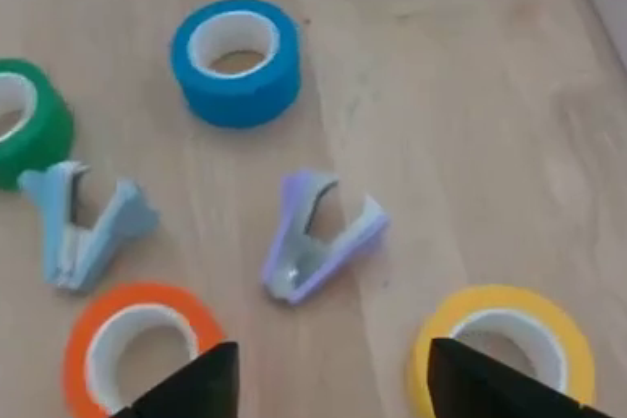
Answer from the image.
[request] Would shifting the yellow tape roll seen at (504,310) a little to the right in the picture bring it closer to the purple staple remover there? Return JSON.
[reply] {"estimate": "no"}
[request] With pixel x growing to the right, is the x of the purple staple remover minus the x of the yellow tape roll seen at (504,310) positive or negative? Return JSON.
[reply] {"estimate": "negative"}
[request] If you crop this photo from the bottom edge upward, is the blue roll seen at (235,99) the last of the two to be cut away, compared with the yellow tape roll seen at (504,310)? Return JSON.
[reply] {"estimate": "yes"}
